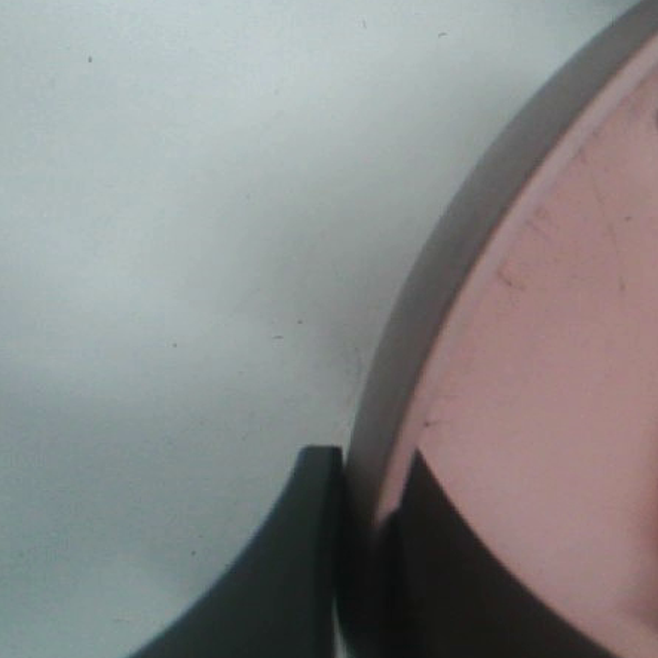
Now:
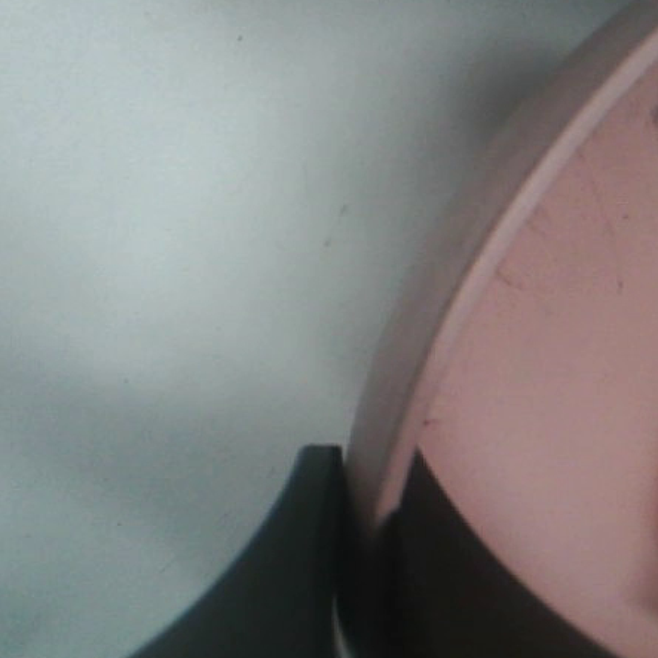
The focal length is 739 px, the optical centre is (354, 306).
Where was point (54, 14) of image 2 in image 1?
[527, 10]
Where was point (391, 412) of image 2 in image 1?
moved
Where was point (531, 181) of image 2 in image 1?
moved
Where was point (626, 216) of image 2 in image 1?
moved
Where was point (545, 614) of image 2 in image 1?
on the gripper
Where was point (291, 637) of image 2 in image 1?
on the gripper
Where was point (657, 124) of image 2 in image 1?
moved
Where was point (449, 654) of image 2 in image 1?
on the gripper
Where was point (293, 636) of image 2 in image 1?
on the gripper
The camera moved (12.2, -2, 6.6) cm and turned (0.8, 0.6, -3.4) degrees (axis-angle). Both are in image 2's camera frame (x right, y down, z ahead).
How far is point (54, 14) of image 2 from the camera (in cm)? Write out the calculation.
Match in image 1: (527, 10)
Lens distortion: small
Corrected for the turn = (527, 10) rotated by (-0.8, -0.6, 3.4) degrees = (535, 33)
Parallax in x = 535 − 54 = 481 px
Pixels from centre = 535 − 354 = 181 px
Depth = (focal length × move right − pixels from centre × move ahead) ÷ parallax = (739 × 12.2 − 181 × 6.6) ÷ 481 = (9015.8 − 1194.6) ÷ 481 = 7821.2 ÷ 481 = 16.3 cm
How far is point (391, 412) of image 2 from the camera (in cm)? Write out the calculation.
Match in image 1: it moved, so can't triangulate
Depth ≈ 9.1 cm
